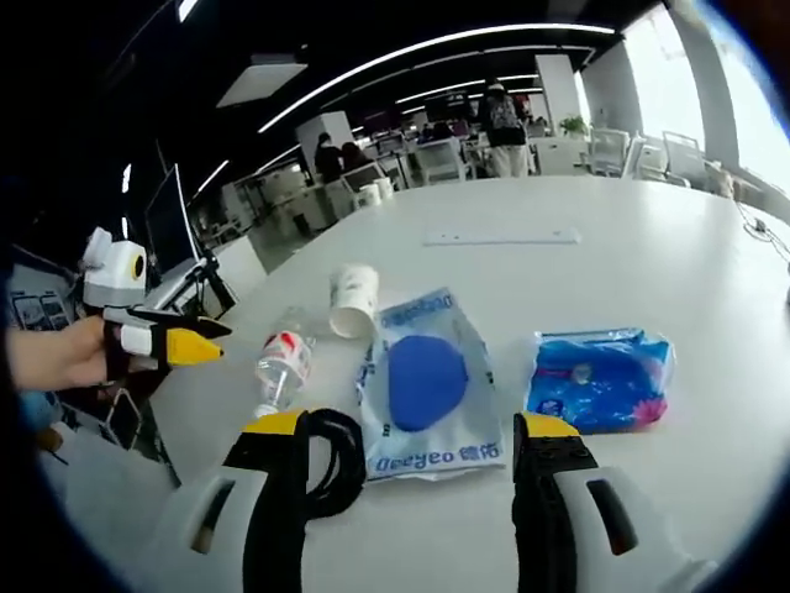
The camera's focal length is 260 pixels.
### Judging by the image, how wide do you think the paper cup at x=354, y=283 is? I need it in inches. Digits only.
2.3

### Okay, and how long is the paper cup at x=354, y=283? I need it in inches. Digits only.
3.8

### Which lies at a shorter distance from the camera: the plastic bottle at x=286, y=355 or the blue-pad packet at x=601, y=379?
blue-pad packet

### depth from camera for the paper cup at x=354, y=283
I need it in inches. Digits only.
12.9

